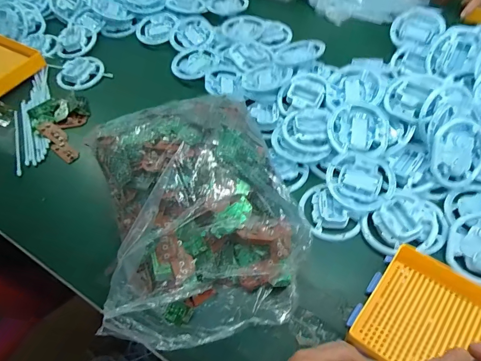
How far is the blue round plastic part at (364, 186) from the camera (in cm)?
52.7
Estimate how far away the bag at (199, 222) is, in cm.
48.4
